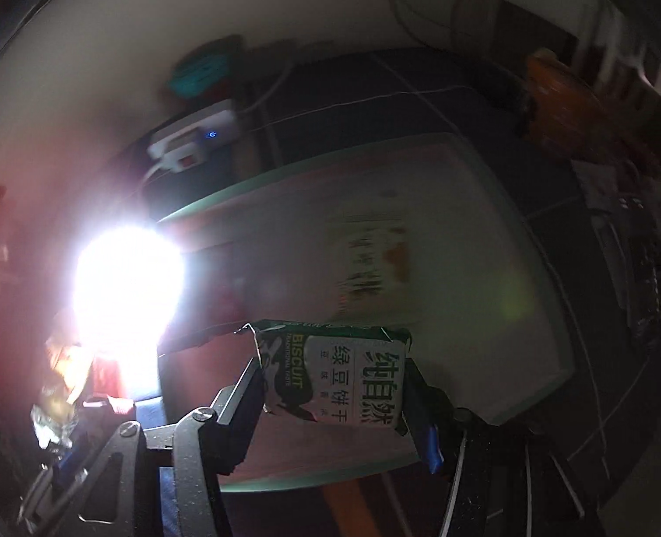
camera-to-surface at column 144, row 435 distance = 2.4 inches
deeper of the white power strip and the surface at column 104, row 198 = the surface at column 104, row 198
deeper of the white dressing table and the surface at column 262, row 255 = white dressing table not found
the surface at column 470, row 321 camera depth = 6.5 inches
